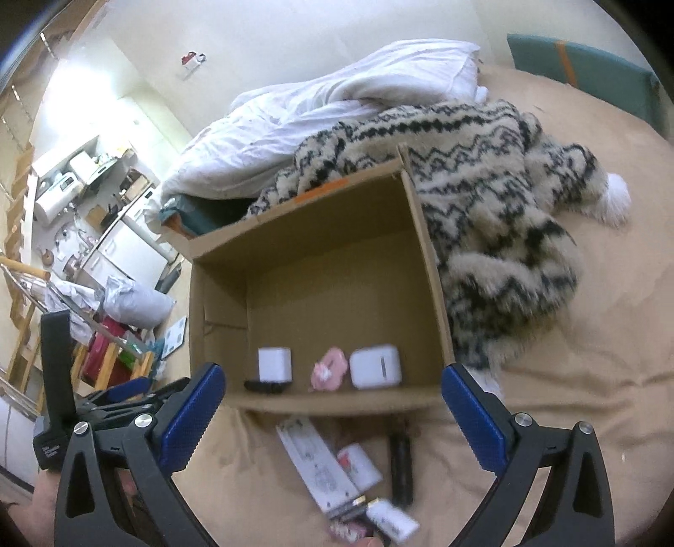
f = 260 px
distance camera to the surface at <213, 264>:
0.32 m
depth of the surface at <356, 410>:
0.17 m
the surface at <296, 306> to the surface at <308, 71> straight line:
1.52 m
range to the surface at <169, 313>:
1.75 m
